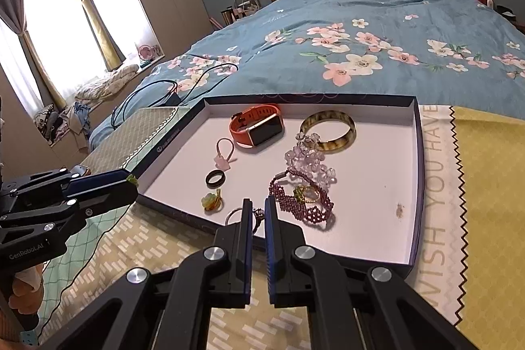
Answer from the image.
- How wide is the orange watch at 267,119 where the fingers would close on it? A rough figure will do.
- 6 centimeters.
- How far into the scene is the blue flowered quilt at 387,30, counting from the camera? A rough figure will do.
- 69 centimeters.
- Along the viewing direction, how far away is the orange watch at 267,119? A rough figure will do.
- 28 centimeters.
